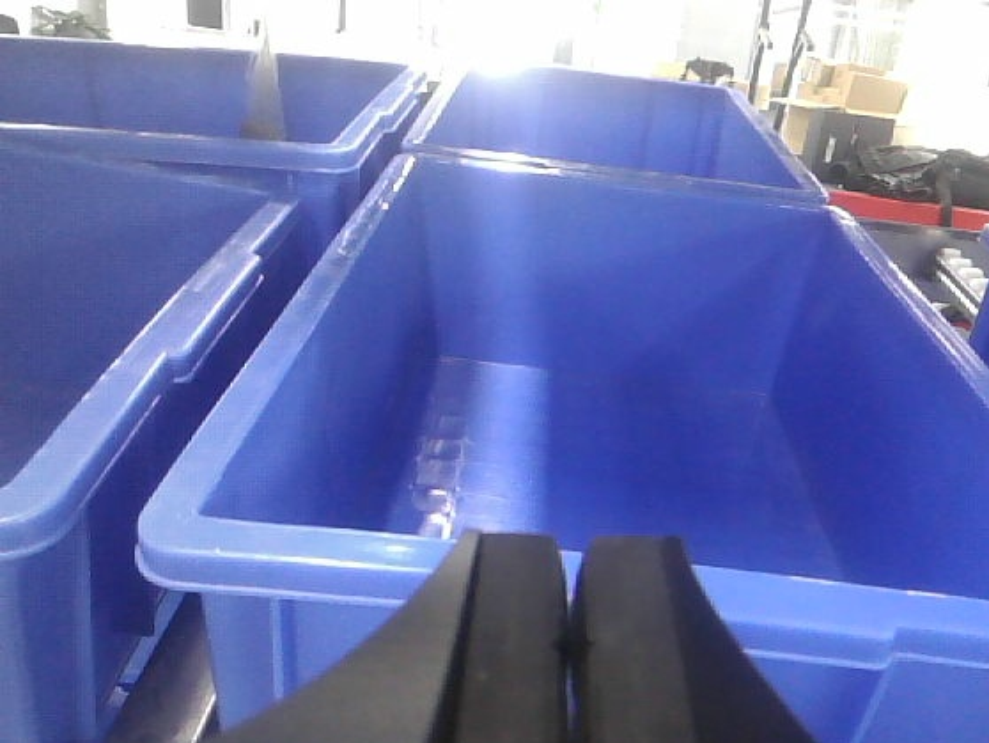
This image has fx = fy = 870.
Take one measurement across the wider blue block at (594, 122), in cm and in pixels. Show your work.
Real size ≈ 34.6 cm
Edge pixels: (431, 101), (786, 147)
Size in pixels = sqrt((786 - 431)^2 + (147 - 101)^2) = 358 px
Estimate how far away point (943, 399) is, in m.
0.462
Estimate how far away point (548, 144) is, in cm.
107.1
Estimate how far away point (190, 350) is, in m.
0.385
